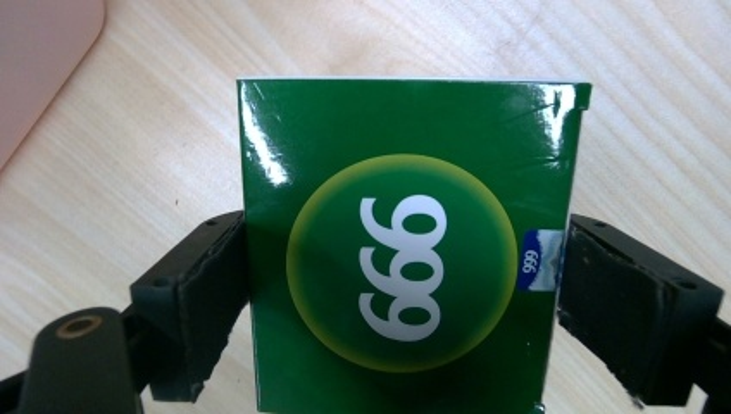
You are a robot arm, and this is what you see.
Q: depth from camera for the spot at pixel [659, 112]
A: 151 mm
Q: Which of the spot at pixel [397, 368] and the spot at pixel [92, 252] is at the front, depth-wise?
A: The spot at pixel [397, 368]
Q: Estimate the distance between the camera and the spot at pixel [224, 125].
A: 156 mm
